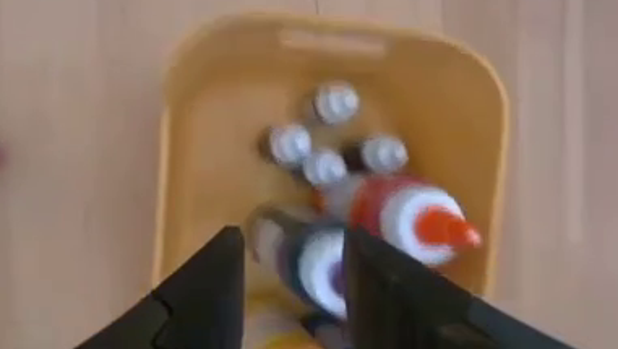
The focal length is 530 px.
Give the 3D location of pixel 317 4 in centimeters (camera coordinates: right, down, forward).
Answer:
(0.3, -9.2, 28.8)

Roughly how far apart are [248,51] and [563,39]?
20.4cm

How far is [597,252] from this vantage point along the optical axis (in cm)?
35.1

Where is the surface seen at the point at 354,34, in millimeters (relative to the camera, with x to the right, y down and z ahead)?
(18, -57, 221)

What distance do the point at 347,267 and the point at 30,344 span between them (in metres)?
0.214

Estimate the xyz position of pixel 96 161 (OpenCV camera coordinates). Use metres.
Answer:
(-0.107, -0.007, 0.254)

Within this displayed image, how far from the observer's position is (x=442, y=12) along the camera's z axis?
311mm

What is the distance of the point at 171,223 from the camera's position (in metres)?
0.261

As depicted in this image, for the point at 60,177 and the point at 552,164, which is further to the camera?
the point at 552,164

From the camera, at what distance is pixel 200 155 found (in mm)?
269

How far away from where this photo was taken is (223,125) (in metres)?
0.272

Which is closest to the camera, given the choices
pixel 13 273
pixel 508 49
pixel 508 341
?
pixel 508 341

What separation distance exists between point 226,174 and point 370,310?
0.623 ft

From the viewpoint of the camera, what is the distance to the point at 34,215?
0.246 metres

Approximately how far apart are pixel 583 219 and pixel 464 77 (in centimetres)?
16.1

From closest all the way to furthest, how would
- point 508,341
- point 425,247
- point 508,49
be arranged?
point 508,341
point 425,247
point 508,49

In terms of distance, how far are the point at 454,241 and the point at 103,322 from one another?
17.6cm

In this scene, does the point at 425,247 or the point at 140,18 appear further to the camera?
the point at 140,18

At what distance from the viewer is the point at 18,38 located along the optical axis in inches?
9.48

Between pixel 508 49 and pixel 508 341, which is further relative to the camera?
pixel 508 49

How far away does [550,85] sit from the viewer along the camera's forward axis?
1.101 ft

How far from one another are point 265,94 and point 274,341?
4.94 inches

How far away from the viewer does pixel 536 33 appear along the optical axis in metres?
0.331
